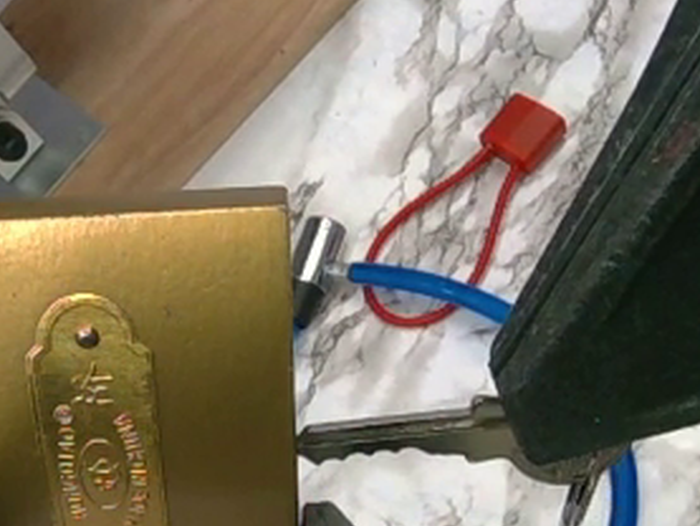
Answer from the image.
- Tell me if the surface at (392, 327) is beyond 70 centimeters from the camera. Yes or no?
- No
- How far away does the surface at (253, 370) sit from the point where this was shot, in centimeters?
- It's 12.2 centimeters away.
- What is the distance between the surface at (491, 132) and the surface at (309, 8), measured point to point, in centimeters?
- They're about 15.4 centimeters apart.
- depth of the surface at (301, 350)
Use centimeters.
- About 55.2 centimeters from the camera.
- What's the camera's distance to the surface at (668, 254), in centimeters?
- Roughly 11.4 centimeters.
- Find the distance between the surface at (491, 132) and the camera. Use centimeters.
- The depth is 56.6 centimeters.
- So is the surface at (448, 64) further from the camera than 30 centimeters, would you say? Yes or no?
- Yes
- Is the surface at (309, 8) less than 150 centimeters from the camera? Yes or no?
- Yes
